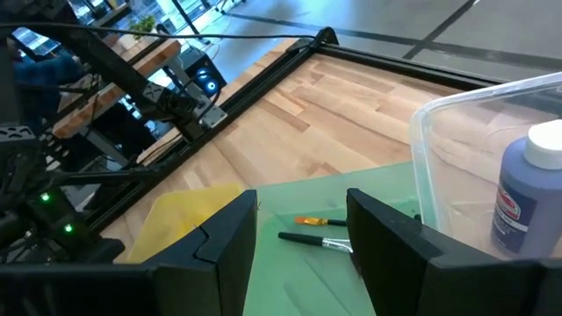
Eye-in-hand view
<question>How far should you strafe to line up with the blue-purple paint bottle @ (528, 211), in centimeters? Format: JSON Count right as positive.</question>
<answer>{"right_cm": 17.7}</answer>
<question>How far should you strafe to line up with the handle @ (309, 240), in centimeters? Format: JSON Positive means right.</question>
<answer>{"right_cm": 2.9}</answer>
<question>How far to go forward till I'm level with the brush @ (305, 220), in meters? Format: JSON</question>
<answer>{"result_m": 0.266}</answer>
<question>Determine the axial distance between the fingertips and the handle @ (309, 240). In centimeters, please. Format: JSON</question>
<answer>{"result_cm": 23.2}</answer>
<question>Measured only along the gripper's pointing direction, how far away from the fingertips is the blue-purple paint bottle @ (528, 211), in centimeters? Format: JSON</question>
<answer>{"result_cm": 9.1}</answer>
